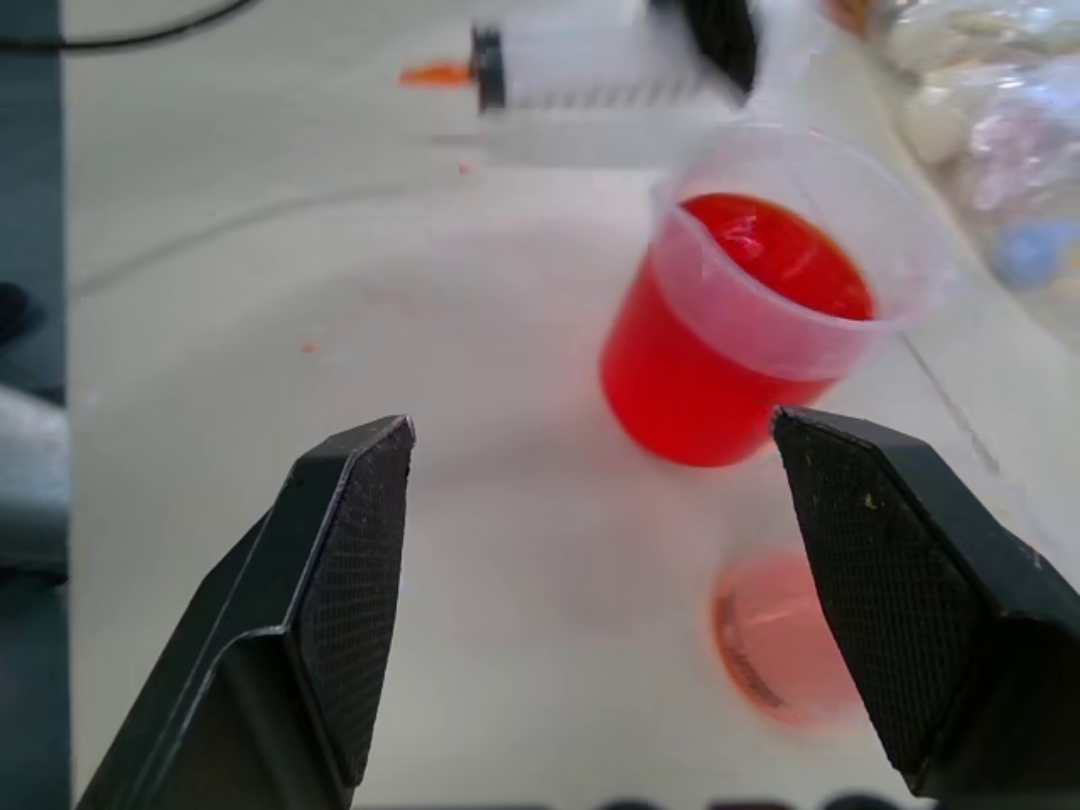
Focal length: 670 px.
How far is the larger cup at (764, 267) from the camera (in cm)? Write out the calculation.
Real size ≈ 12.9 cm
Edges: (607, 395), (884, 171)
Size in the image = √((884 − 607)² + (395 − 171)²) = 356 px
Distance from the camera = focal length × real size ÷ size in the image = 670 × 12.9 ÷ 356 = 24.3 cm
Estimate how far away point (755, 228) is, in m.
0.26
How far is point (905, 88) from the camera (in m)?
0.47
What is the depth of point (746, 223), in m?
0.26
